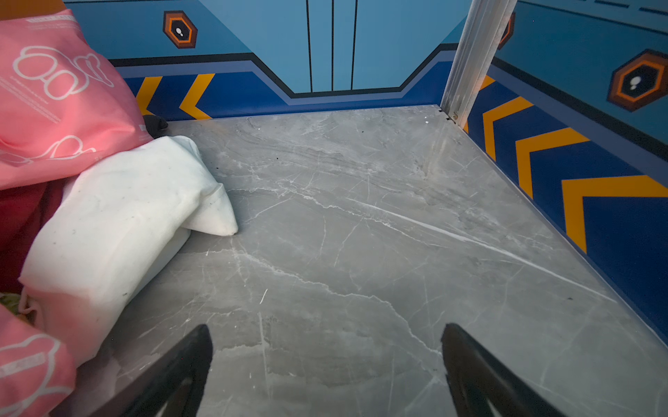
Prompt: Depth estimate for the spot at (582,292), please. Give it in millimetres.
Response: 188 mm

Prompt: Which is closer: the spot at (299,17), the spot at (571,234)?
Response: the spot at (571,234)

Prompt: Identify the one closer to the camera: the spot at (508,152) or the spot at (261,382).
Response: the spot at (261,382)

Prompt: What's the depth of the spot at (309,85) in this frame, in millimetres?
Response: 410 mm

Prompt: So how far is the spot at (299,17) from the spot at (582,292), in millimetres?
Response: 437 mm

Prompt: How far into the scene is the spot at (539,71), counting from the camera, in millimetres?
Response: 298 mm

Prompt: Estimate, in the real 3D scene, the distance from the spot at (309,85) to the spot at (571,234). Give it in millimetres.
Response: 416 mm

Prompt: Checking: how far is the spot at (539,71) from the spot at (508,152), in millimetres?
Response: 103 mm

